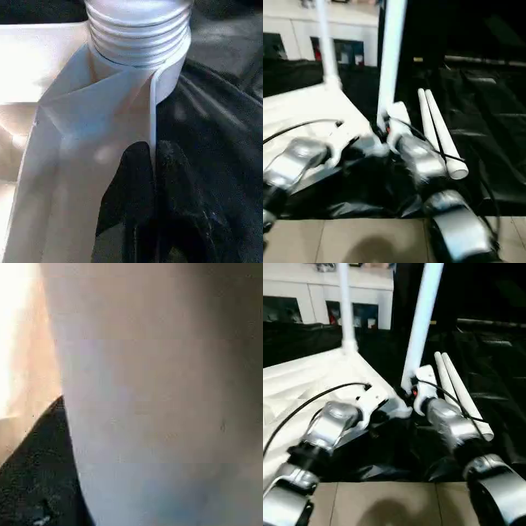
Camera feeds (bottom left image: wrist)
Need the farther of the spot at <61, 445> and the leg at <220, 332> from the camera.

the spot at <61, 445>

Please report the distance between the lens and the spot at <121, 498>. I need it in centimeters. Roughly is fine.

7 centimeters

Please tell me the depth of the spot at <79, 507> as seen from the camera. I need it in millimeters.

74 millimeters

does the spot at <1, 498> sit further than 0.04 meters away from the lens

yes

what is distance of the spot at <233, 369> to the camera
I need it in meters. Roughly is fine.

0.05 meters

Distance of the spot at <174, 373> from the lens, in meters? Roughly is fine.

0.05 meters

